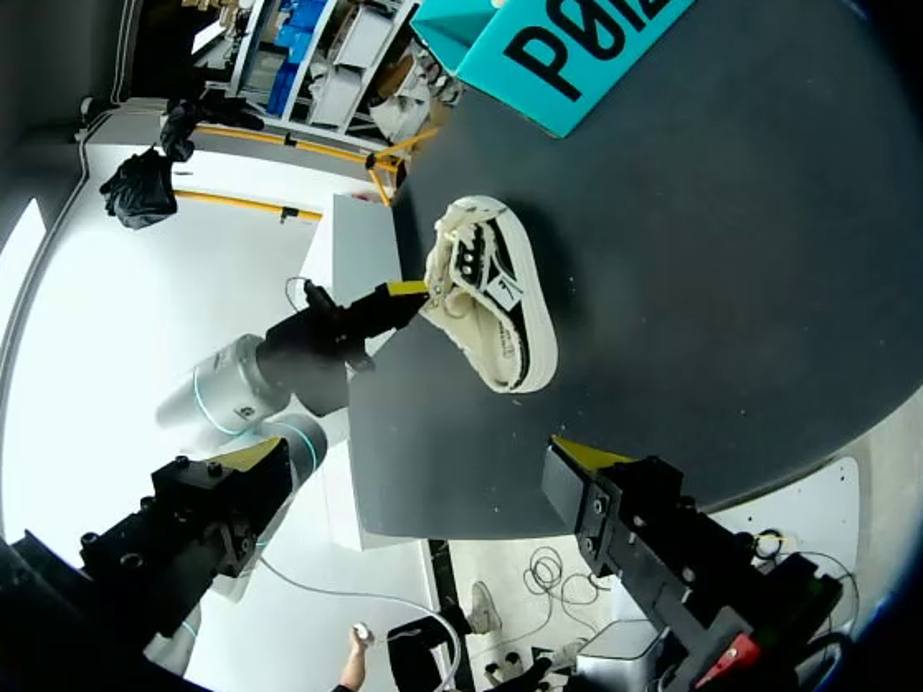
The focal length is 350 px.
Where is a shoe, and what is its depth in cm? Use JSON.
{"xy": [481, 278], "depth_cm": 33.8}
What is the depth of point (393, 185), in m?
2.381
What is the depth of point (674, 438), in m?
0.210
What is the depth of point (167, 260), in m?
1.578
